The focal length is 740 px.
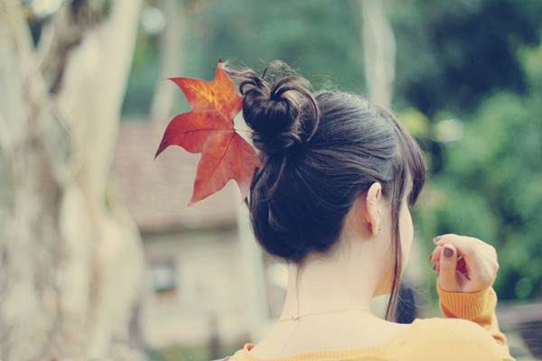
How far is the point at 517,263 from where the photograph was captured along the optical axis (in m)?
11.7

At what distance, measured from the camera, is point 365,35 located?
14.7m

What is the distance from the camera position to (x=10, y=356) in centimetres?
372

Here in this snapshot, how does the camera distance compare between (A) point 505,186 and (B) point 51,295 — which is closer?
(B) point 51,295

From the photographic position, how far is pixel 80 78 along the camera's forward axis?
445 cm

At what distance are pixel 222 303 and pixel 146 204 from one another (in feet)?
7.06

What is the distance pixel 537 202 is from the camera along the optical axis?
1177 centimetres

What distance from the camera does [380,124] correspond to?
1171mm

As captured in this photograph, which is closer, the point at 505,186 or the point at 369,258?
the point at 369,258

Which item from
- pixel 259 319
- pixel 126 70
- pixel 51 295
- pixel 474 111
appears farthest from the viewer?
pixel 474 111

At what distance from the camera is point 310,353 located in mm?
1057

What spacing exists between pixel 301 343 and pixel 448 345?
22 centimetres

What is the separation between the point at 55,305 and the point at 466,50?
14353 mm

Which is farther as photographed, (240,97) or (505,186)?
(505,186)

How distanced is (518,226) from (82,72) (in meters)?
9.68

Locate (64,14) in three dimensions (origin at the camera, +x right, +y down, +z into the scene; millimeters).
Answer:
(-1215, -976, 4355)

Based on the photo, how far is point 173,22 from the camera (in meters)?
17.1

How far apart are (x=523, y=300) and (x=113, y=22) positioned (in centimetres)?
920

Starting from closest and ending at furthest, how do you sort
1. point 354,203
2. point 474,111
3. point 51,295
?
1. point 354,203
2. point 51,295
3. point 474,111

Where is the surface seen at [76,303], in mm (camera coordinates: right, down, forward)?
(-1145, 725, 4352)

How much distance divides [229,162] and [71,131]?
3.27 meters

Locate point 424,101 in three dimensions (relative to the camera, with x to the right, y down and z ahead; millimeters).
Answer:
(3499, -1806, 16906)

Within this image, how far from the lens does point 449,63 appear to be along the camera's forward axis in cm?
1686
